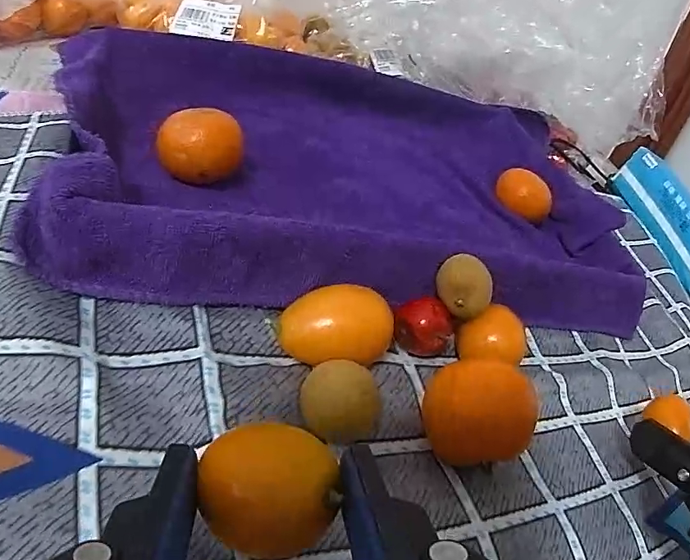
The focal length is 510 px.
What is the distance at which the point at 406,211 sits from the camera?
0.283 metres

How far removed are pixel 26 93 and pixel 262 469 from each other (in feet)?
0.932

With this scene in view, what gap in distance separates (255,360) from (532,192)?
23.4 cm

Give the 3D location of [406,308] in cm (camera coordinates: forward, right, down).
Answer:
(20.5, 2.5, 1.1)

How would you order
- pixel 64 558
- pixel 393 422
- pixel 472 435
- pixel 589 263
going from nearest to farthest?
pixel 64 558 < pixel 472 435 < pixel 393 422 < pixel 589 263

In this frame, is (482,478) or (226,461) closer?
(226,461)

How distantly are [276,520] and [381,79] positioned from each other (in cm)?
34.0

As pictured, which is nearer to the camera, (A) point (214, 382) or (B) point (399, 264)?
(A) point (214, 382)

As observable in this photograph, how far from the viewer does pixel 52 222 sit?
14.6cm

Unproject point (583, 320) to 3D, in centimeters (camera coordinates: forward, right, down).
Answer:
(27.1, 14.0, 2.0)

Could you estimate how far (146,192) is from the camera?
21.5cm

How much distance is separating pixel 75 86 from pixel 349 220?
15.3 cm

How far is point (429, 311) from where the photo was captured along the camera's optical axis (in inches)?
7.96

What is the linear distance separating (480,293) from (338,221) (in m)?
0.085

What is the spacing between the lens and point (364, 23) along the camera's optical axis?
40.7cm

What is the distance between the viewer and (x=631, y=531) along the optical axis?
0.176m

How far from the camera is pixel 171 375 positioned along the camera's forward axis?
0.156m

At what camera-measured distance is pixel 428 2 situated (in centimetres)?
40.1

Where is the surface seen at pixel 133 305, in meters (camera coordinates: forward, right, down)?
(0.172, -0.077, 0.008)

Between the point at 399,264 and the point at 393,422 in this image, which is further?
the point at 399,264

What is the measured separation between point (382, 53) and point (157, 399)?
366 mm

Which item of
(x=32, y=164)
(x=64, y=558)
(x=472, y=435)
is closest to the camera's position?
(x=64, y=558)

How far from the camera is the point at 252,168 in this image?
25.9 centimetres
